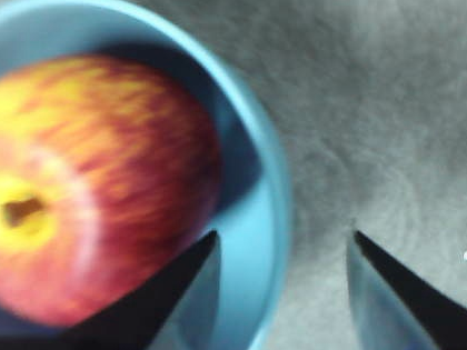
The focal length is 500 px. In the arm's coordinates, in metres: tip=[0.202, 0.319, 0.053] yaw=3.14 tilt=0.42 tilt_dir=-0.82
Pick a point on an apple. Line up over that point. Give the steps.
Apple: pixel (68, 181)
Where the gripper would land: (287, 242)
Gap right in the picture ≈ -0.047 m
Gap up in the picture ≈ 0.018 m
Picture right, in the arm's axes = (cos(yaw), sin(yaw)) = (cos(3.14), sin(3.14)) = (-1.000, 0.002)
Picture up, in the arm's axes = (-sin(yaw), cos(yaw)) = (-0.002, -1.000)
Move = gap right × picture right + gap up × picture up = -0.047 × (-1.000, 0.002) + 0.018 × (-0.002, -1.000) = (0.047, -0.018) m
Target = tip + move = (0.202, 0.319) + (0.047, -0.018) = (0.249, 0.301) m
Length of the move = √(0.047² + (-0.018)²) = 0.050 m
Lined up already (within 0.02 m)? 0.050 ≥ 0.02, so no
